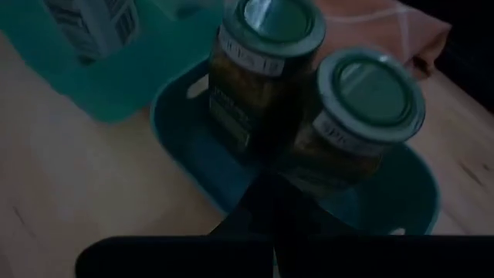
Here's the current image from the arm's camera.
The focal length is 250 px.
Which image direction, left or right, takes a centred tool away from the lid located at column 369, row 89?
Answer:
left
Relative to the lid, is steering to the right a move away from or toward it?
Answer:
toward
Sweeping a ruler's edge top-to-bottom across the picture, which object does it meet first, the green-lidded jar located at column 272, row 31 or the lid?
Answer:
the green-lidded jar
